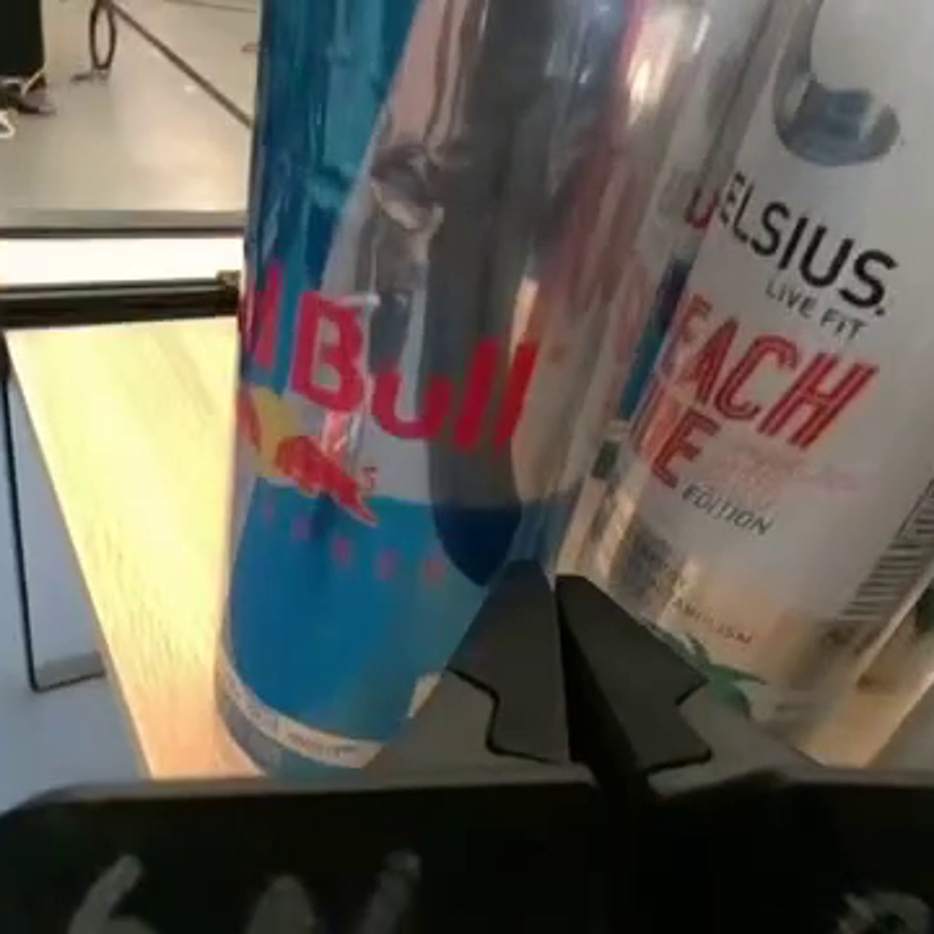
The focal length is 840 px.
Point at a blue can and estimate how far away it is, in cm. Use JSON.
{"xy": [450, 112], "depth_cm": 8.1}
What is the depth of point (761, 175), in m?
0.113
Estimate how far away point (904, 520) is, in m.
0.120
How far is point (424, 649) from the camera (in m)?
0.111
